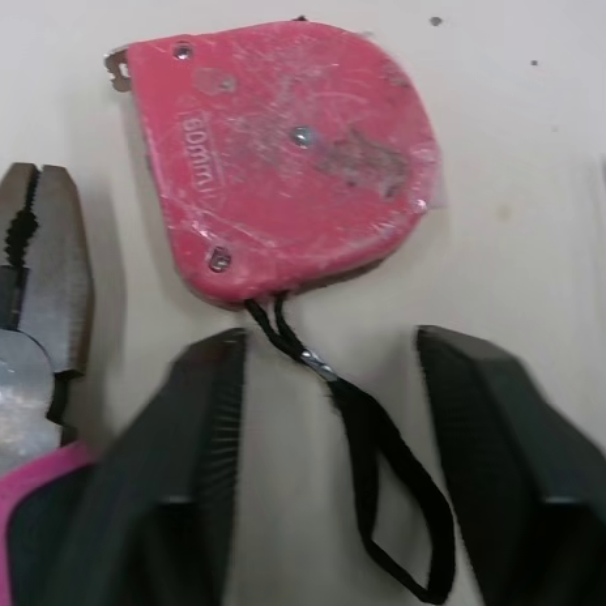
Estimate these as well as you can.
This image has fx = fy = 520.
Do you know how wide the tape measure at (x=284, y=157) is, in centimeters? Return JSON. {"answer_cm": 6.1}
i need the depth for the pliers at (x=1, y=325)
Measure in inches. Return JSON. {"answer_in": 3.5}
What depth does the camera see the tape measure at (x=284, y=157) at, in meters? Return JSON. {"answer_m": 0.108}
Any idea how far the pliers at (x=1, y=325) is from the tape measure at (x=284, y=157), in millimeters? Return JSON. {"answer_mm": 63}
